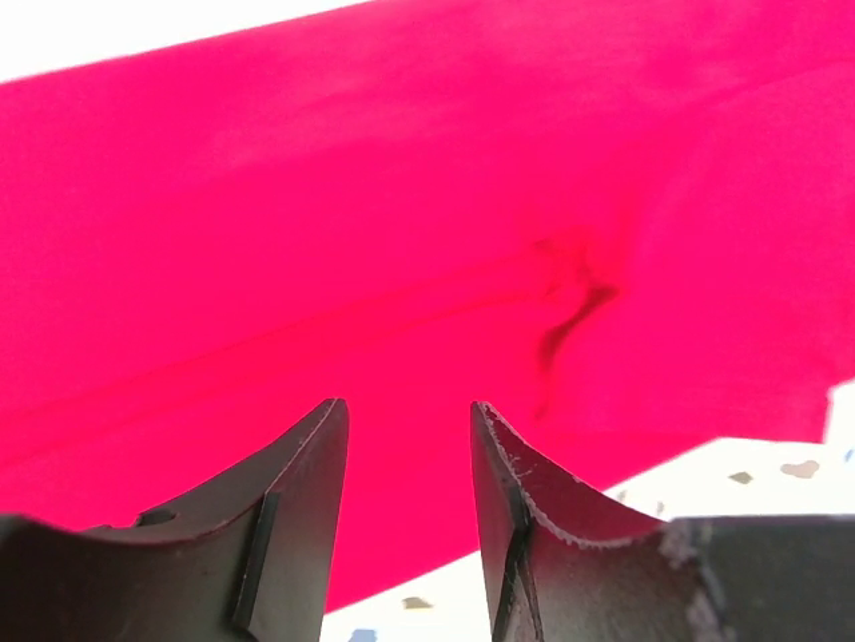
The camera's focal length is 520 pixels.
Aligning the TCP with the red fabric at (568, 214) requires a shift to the right.
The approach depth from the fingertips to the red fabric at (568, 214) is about 11 centimeters.
